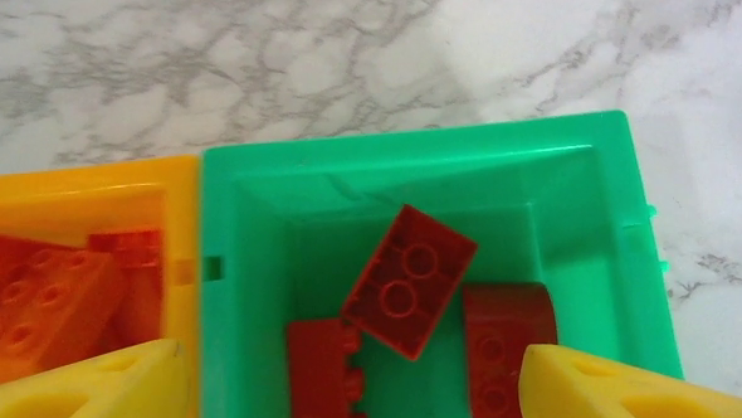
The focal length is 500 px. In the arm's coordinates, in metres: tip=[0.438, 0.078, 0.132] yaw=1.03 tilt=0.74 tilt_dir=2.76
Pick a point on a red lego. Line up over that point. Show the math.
Red lego: at (398, 300)
Going straight down, the gripper lands at: (391, 350)
Error right in the picture: about 0.003 m
Error up in the picture: about 0.018 m
Picture right, in the arm's axes = (cos(yaw), sin(yaw)) = (cos(1.03), sin(1.03)) = (0.515, 0.857)
Picture up, in the arm's axes = (-sin(yaw), cos(yaw)) = (-0.857, 0.515)
Move = error right * picture right + error up * picture up = 0.003 * (0.515, 0.857) + 0.018 * (-0.857, 0.515) = (-0.014, 0.012) m
Target = tip + move = (0.438, 0.078) + (-0.014, 0.012) = (0.424, 0.090) m
Distance to move = sqrt((-0.014)^2 + 0.012^2) = 0.018 m
Already lined up (within 0.02 m)? 0.018 < 0.02, so yes
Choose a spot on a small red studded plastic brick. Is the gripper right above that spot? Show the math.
Small red studded plastic brick: at (507, 317)
Going straight down, the gripper lands at: (391, 350)
Error right in the picture: about 0.042 m
Error up in the picture: about 0.011 m
Picture right, in the arm's axes = (cos(yaw), sin(yaw)) = (cos(1.03), sin(1.03)) = (0.515, 0.857)
Picture up, in the arm's axes = (-sin(yaw), cos(yaw)) = (-0.857, 0.515)
Move = error right * picture right + error up * picture up = 0.042 * (0.515, 0.857) + 0.011 * (-0.857, 0.515) = (0.012, 0.042) m
Target = tip + move = (0.438, 0.078) + (0.012, 0.042) = (0.450, 0.120) m
Distance to move = sqrt(0.012^2 + 0.042^2) = 0.044 m
Lined up (within 0.02 m)? 0.044 >= 0.02, so no
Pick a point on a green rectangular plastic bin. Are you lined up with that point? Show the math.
Green rectangular plastic bin: at (546, 192)
Going straight down, the gripper lands at: (391, 350)
Error right in the picture: about 0.056 m
Error up in the picture: about 0.054 m
Picture right, in the arm's axes = (cos(yaw), sin(yaw)) = (cos(1.03), sin(1.03)) = (0.515, 0.857)
Picture up, in the arm's axes = (-sin(yaw), cos(yaw)) = (-0.857, 0.515)
Move = error right * picture right + error up * picture up = 0.056 * (0.515, 0.857) + 0.054 * (-0.857, 0.515) = (-0.017, 0.076) m
Target = tip + move = (0.438, 0.078) + (-0.017, 0.076) = (0.421, 0.154) m
Distance to move = sqrt((-0.017)^2 + 0.076^2) = 0.078 m
Lined up (within 0.02 m)? 0.078 >= 0.02, so no
